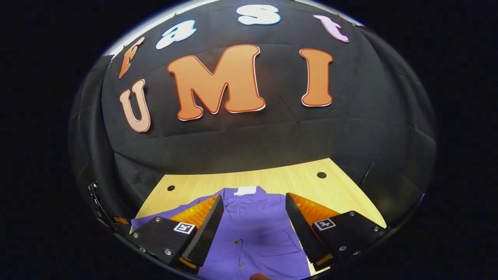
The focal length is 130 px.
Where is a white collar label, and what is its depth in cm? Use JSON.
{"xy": [245, 190], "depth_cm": 53.4}
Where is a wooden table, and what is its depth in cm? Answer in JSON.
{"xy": [272, 179], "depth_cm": 60.6}
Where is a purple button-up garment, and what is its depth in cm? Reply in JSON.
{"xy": [255, 229], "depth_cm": 32.8}
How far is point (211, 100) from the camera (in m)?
0.42
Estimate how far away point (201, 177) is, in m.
0.67
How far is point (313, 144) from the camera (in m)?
0.59
